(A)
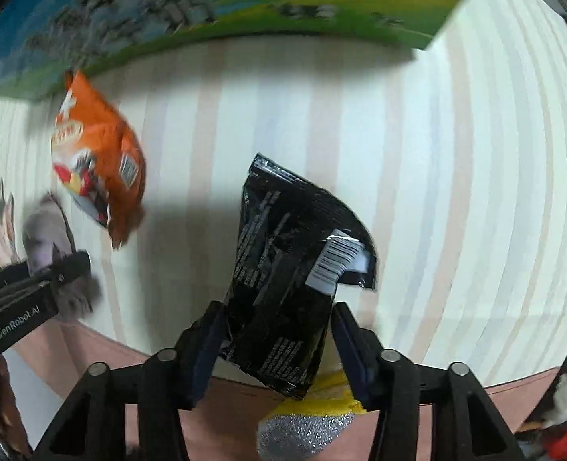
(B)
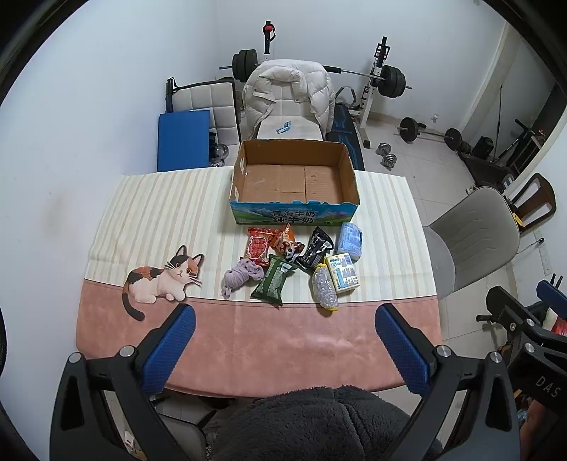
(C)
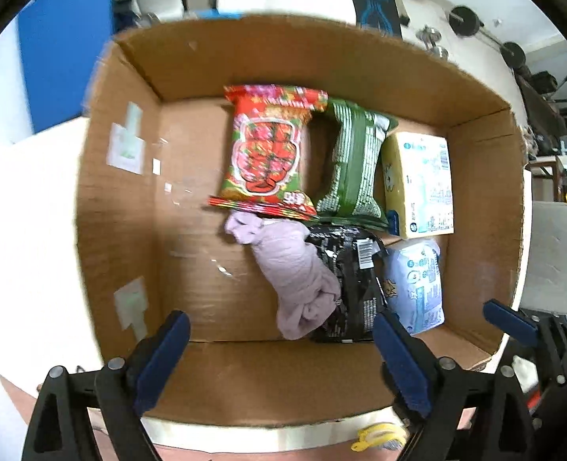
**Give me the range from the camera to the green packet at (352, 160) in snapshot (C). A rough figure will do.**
Looks like 171 millimetres.

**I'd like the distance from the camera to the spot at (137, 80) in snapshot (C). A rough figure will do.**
Approximately 128 millimetres.

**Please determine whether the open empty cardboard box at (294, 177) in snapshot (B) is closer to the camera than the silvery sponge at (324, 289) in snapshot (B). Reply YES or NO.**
NO

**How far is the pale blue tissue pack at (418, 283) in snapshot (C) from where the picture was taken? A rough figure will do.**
About 191 millimetres from the camera.

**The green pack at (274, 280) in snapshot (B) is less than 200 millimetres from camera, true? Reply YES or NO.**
NO

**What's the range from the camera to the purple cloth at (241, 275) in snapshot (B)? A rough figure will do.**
489 millimetres or so.

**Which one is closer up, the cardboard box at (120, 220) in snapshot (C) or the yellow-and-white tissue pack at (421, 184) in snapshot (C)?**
It looks like the cardboard box is nearer.

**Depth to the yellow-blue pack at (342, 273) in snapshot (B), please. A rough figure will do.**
The yellow-blue pack at (342, 273) in snapshot (B) sits about 497 millimetres away.

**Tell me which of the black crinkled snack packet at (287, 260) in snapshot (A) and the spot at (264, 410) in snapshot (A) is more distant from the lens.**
The spot at (264, 410) in snapshot (A) is the more distant one.

